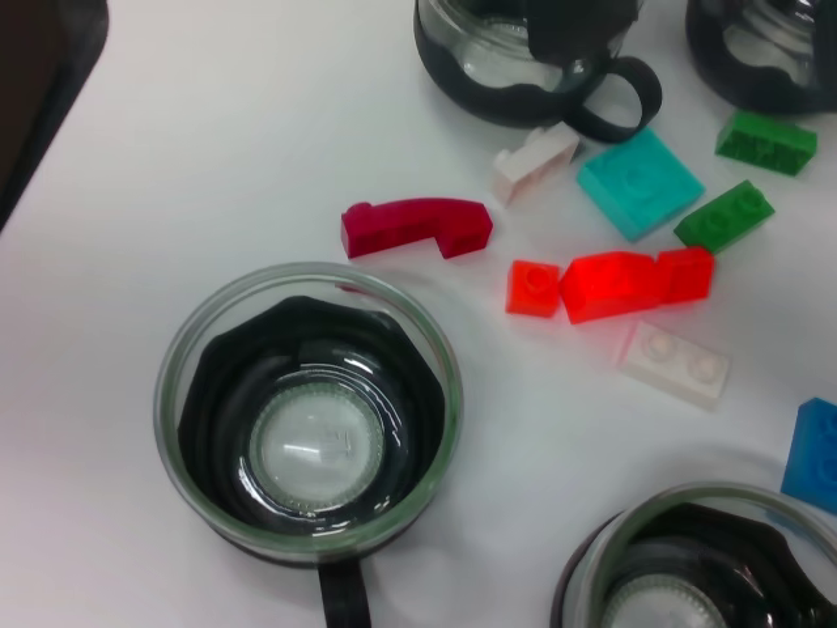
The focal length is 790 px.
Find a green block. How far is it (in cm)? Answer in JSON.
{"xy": [739, 209], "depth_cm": 27.3}
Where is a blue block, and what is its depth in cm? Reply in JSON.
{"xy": [637, 182], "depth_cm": 27.1}
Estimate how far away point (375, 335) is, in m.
0.237
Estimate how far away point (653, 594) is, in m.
0.227
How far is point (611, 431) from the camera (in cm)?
24.8
